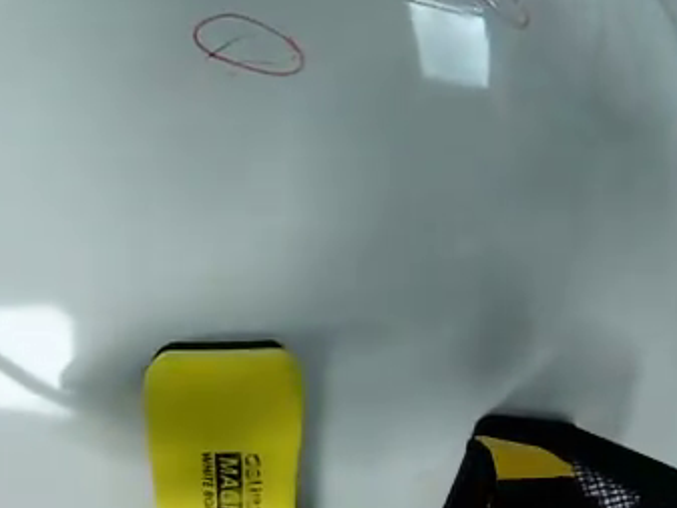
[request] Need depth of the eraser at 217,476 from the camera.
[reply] Roughly 4.6 inches.
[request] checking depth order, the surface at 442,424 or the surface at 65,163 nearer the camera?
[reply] The surface at 65,163.
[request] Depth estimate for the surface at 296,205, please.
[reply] Roughly 6.1 inches.
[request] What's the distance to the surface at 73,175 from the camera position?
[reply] Roughly 5.2 inches.
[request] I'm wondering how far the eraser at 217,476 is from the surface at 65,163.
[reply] Roughly 4.9 inches.
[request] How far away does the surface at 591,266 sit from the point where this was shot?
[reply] Roughly 7.8 inches.
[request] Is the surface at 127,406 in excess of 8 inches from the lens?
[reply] No.
